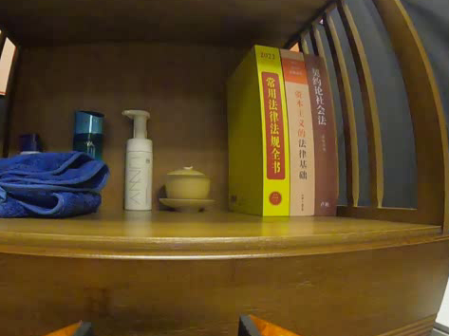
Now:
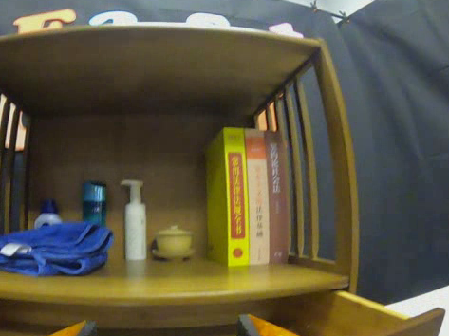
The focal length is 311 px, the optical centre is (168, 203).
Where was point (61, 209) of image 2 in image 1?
[46, 146]
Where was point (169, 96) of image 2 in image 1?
[185, 15]
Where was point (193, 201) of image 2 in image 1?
[211, 142]
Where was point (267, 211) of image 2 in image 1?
[308, 147]
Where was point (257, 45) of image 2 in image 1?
out of view
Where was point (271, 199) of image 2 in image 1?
[313, 134]
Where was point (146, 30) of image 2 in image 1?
out of view
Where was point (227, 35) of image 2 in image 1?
out of view
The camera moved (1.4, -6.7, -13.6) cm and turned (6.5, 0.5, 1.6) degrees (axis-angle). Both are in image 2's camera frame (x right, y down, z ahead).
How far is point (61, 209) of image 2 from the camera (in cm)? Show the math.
Match in image 1: (46, 146)
Lens distortion: too large to triangulate
Depth by eye ~ 72.1 cm
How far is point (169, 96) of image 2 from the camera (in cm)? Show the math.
Match in image 1: (185, 15)
Lens distortion: too large to triangulate
Depth by eye ~ 64.8 cm
